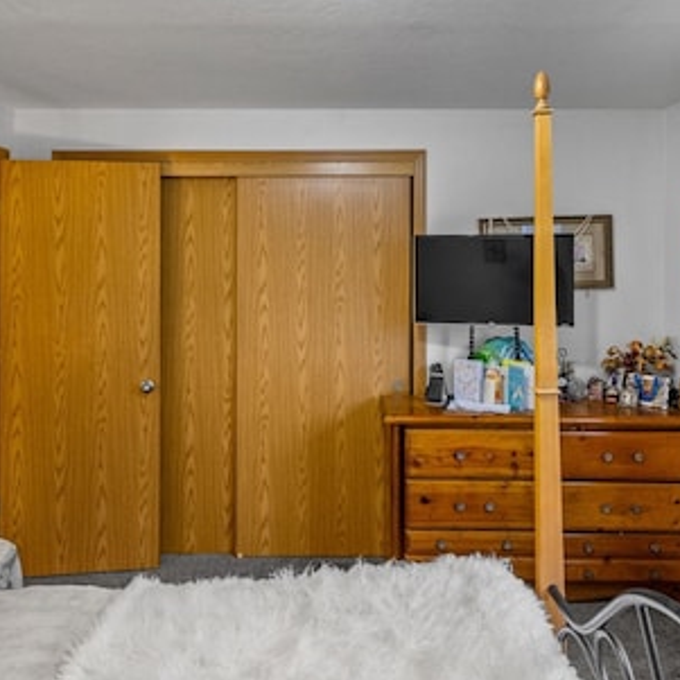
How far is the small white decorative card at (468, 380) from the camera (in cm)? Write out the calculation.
Edge pixels: (468, 358), (468, 408)
Actual size ≈ 23.9 cm
Size in pixels = 408 - 358 = 50 px
Focal length ≈ 660 px
Distance from the camera = focal length · actual size / size in pixels = 660 · 23.9 / 50 = 315.5 cm
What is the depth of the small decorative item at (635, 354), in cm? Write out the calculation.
Edge pixels: (603, 356), (677, 357)
Actual size ≈ 37.1 cm
Size in pixels = √((677 - 603)² + (357 - 356)²) = 74 px
Distance from the camera = focal length · actual size / size in pixels = 660 · 37.1 / 74 = 330.9 cm
